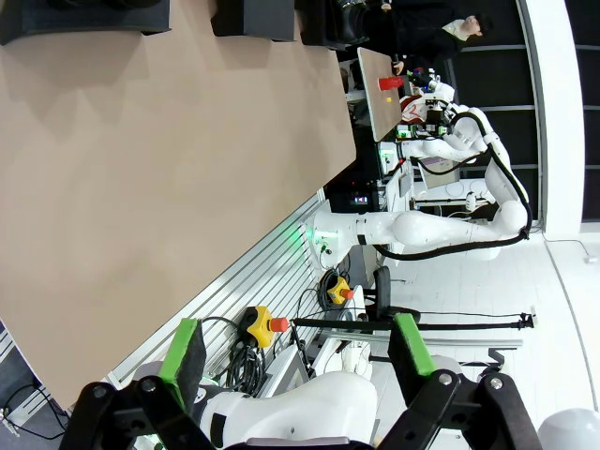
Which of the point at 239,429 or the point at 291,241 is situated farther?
the point at 291,241

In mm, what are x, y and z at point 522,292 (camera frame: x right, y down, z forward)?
(2636, 730, 3369)

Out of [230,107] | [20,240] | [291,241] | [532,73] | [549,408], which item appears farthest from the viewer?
[532,73]

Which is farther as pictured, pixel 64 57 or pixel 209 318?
pixel 209 318

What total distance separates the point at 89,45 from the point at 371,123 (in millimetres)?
1806

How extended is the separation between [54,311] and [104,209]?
13.7 centimetres

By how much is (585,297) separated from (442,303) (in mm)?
1829

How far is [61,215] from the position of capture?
1.025 feet

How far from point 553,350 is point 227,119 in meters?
3.540

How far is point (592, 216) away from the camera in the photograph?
144.06 inches

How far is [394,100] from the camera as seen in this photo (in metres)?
2.582

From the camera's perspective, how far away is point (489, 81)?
375.8 cm

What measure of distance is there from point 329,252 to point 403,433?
1.099 m

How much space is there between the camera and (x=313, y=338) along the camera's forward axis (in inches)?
43.65

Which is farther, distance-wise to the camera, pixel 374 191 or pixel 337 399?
pixel 374 191

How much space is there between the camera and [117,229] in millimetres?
384

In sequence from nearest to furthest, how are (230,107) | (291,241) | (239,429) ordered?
1. (239,429)
2. (230,107)
3. (291,241)

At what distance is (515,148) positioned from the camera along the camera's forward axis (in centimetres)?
400.6

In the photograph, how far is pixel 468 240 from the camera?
100.1 cm

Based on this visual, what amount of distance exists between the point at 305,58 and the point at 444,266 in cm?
397.3

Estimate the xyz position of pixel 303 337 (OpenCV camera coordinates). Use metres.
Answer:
(0.012, 0.336, 1.036)

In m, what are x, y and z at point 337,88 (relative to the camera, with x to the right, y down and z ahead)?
(0.135, -0.494, 1.113)

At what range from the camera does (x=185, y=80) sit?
0.484 meters
